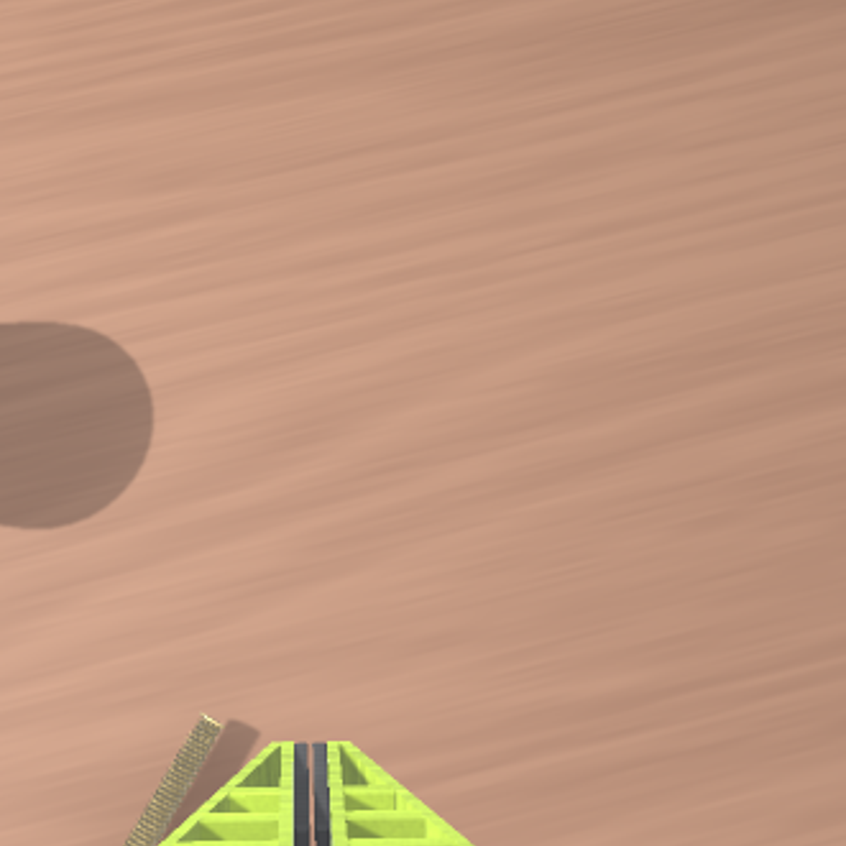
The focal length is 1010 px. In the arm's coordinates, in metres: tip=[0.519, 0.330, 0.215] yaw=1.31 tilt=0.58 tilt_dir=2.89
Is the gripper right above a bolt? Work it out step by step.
Bolt: pixel (154, 811)
Going straight down, the gripper lands at: (314, 747)
Offset right in the image ≈ -0.041 m
Offset up in the image ≈ -0.014 m
Image right, in the arm's axes = (cos(yaw), sin(yaw)) = (cos(1.31), sin(1.31)) = (0.258, 0.966)
Image up, in the arm's axes = (-sin(yaw), cos(yaw)) = (-0.966, 0.258)
Move = offset right · image right + offset up · image up = -0.041 · (0.258, 0.966) + (-0.014) · (-0.966, 0.258) = (0.003, -0.043) m
Target = tip + move = (0.519, 0.330) + (0.003, -0.043) = (0.522, 0.287) m
Distance to move = √(0.003² + (-0.043)²) = 0.043 m
Lined up (within 0.02 m)? 0.043 ≥ 0.02, so no
